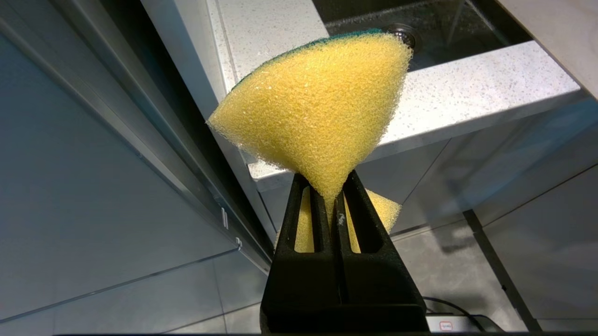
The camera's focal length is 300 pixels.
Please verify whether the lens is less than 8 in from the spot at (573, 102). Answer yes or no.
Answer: no
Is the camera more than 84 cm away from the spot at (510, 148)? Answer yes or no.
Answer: no
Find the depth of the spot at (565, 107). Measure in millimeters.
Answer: 464 mm
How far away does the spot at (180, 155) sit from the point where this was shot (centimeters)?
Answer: 23.8 cm
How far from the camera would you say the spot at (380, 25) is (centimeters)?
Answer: 79.3 cm
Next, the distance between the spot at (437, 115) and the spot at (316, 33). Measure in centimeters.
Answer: 22.0 cm
